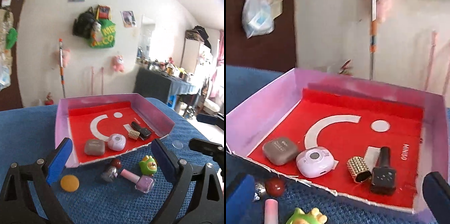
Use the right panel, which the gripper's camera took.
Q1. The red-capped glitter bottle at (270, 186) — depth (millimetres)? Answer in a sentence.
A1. The red-capped glitter bottle at (270, 186) sits 246 mm from the camera.

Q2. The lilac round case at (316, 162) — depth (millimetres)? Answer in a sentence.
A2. The lilac round case at (316, 162) sits 275 mm from the camera.

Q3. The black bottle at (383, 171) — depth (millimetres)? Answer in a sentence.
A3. The black bottle at (383, 171) sits 267 mm from the camera.

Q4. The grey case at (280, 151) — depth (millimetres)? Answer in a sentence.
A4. The grey case at (280, 151) sits 296 mm from the camera.

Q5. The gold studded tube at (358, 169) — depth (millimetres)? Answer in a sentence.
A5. The gold studded tube at (358, 169) sits 269 mm from the camera.

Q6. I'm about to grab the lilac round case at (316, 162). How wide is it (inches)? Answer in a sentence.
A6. The real width of the lilac round case at (316, 162) is roughly 2 in.

